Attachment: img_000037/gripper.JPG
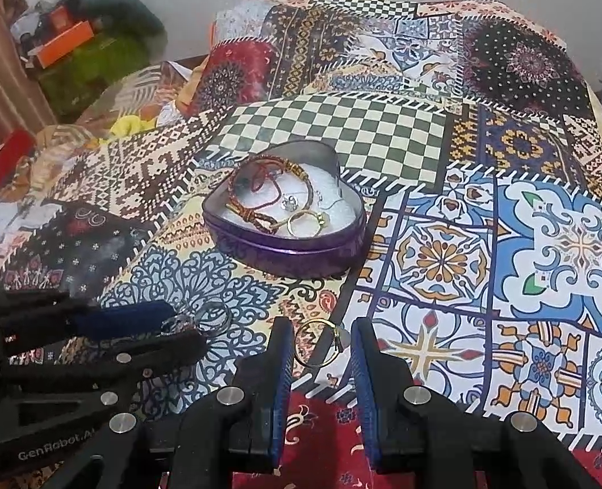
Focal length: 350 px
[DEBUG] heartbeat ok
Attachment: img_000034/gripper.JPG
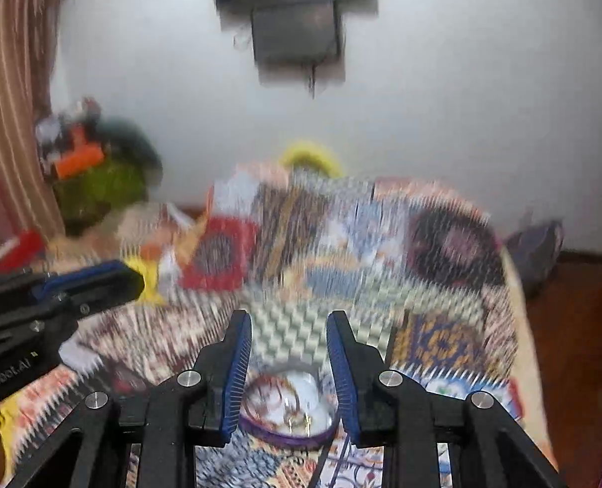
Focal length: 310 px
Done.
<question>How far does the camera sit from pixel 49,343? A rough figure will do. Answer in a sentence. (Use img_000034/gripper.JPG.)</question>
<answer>Pixel 49,343 sits about 84 millimetres away.</answer>
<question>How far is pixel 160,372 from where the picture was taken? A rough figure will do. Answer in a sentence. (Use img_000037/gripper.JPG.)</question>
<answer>Pixel 160,372 sits about 147 millimetres away.</answer>
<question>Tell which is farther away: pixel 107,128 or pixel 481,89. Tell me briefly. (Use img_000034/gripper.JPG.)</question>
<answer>Looks like pixel 107,128.</answer>
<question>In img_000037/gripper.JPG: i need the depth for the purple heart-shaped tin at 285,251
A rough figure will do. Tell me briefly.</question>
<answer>Approximately 198 millimetres.</answer>
